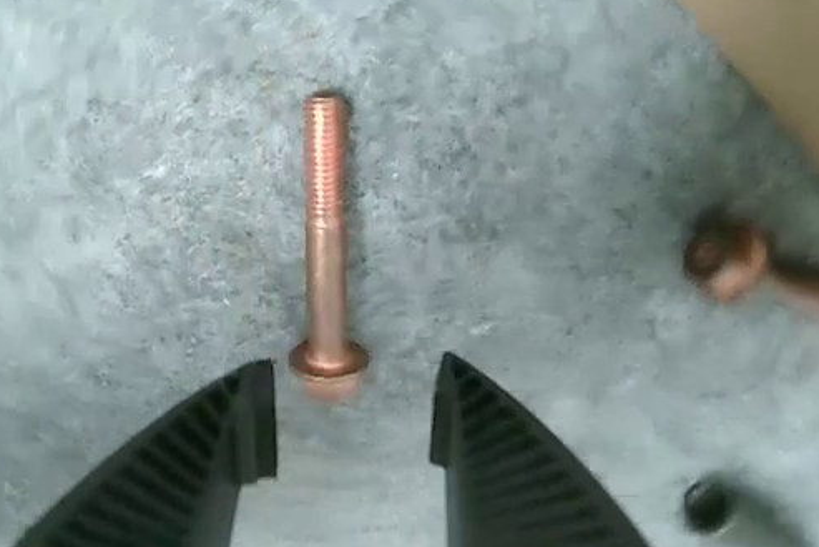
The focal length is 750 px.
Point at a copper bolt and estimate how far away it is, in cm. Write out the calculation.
Pixel: (324, 238)
Edges: (328, 92), (328, 398)
Size in pixels = 398 - 92 = 306 px
Physical size ≈ 7.8 cm
Distance from the camera = focal length * physical size / size in pixels = 750 * 7.8 / 306 = 19.1 cm
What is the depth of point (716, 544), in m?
0.21
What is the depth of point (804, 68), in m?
0.13
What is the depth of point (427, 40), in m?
0.16
